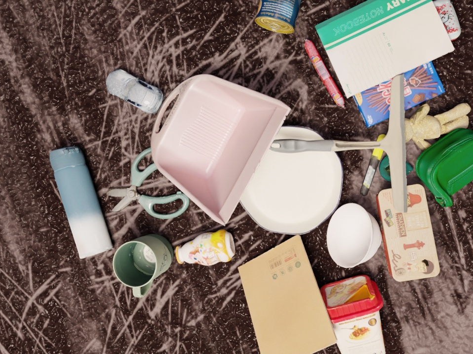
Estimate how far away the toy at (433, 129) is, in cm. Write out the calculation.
Opposite edges: (405, 139), (469, 105)
Actual span parallel to the image plane: about 13.5 cm
Apparent span = sqrt((469 - 405)^2 + (139 - 105)^2) = 72 px
Focal length: about 450 px
Distance from the camera = focal length * actual span / apparent span = 450 * 13.5 / 72 = 84.4 cm
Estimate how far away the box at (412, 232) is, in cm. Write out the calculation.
Opposite edges: (407, 185), (424, 278)
Actual span parallel to the image plane: about 17.6 cm
Apparent span = sqrt((424 - 407)^2 + (278 - 185)^2) = 95 px
Distance from the camera = focal length * actual span / apparent span = 450 * 17.6 / 95 = 83.4 cm
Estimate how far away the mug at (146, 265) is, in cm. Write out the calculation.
Opposite edges: (121, 282), (165, 237)
Actual span parallel to the image plane: about 12.0 cm
Apparent span = sqrt((165 - 121)^2 + (282 - 237)^2) = 63 px
Distance from the camera = focal length * actual span / apparent span = 450 * 12.0 / 63 = 85.7 cm
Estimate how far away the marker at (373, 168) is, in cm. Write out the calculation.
Opposite edges: (383, 134), (364, 195)
Actual span parallel to the image plane: about 12.4 cm
Apparent span = sqrt((383 - 364)^2 + (195 - 134)^2) = 64 px
Distance from the camera = focal length * actual span / apparent span = 450 * 12.4 / 64 = 87.2 cm
